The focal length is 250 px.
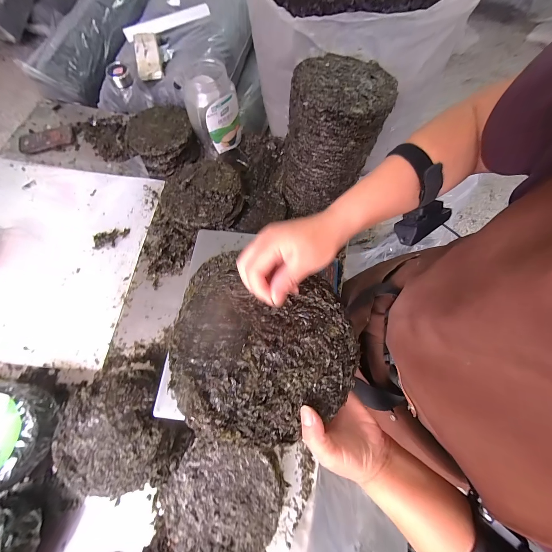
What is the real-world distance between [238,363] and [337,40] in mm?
691

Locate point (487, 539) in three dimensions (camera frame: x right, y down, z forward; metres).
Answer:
(0.183, 0.229, 0.213)

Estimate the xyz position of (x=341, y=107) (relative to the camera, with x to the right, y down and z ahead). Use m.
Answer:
(0.118, -0.303, 0.441)

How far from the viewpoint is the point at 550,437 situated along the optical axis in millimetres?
140

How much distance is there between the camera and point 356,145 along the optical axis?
49.7cm

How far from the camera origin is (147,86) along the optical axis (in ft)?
2.56

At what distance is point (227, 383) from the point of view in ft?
0.81

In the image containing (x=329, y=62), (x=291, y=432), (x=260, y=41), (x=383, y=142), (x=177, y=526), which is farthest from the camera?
(x=383, y=142)

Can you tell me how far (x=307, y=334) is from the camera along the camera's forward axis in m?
0.27

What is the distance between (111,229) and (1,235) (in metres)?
0.30

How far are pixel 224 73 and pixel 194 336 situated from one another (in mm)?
704

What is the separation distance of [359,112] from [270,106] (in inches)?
18.86

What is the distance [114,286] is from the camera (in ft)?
2.10

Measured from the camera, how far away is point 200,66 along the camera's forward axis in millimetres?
657

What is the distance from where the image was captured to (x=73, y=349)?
1.919 ft

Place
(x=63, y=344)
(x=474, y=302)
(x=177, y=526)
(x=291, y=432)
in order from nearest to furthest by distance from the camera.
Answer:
1. (x=474, y=302)
2. (x=291, y=432)
3. (x=177, y=526)
4. (x=63, y=344)

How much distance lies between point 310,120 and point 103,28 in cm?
98.2

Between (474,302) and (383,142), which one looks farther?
(383,142)

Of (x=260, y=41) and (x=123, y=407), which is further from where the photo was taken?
(x=260, y=41)

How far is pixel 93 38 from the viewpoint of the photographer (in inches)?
33.63

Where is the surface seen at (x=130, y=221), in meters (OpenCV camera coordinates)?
(-0.419, -0.156, 0.707)

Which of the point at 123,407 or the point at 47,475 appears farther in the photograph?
the point at 47,475

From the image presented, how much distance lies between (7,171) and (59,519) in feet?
3.06
